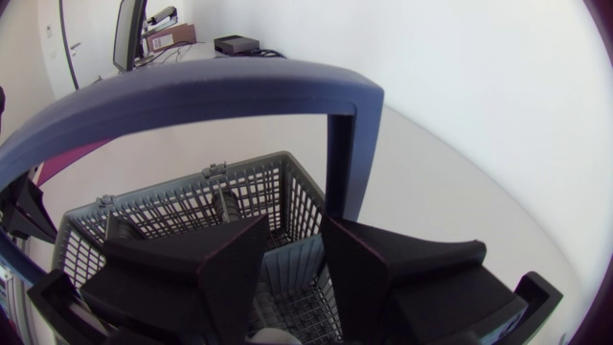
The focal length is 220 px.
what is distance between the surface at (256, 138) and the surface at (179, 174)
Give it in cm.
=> Approx. 15 cm.
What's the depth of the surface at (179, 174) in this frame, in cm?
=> Approx. 30 cm.
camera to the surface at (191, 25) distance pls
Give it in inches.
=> Approx. 60 in.
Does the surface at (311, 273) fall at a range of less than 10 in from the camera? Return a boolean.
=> True
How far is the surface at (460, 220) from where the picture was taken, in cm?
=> Approx. 25 cm.
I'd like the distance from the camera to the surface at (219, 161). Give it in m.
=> Approx. 0.33 m.
